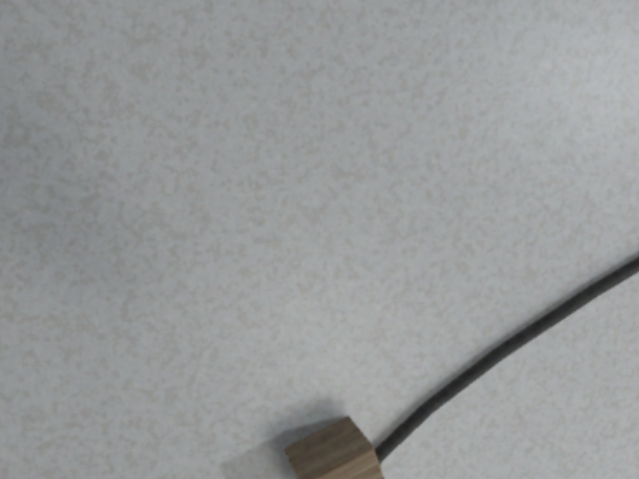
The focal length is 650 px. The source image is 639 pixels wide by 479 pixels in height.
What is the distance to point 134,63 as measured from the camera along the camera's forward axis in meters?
0.167

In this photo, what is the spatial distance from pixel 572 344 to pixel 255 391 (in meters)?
0.124

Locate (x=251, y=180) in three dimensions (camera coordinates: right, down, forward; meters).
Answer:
(-0.020, -0.017, 0.189)

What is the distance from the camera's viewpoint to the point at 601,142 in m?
0.234

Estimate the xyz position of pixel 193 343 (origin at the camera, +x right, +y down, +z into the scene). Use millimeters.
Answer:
(-39, 32, 197)

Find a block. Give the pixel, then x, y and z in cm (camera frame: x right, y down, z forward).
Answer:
[336, 464], at (0.5, 7.2, 20.7)

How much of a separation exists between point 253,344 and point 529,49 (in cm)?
12.5

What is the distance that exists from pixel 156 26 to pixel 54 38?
0.026 m

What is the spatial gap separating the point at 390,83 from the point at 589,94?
72 millimetres

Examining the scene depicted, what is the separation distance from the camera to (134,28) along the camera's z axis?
16.5 cm

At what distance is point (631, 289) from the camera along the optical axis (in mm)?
260

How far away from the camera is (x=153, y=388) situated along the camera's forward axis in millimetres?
196

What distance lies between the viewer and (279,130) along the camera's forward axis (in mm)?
188

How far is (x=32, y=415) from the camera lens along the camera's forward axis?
0.601 ft

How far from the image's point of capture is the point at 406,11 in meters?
0.193
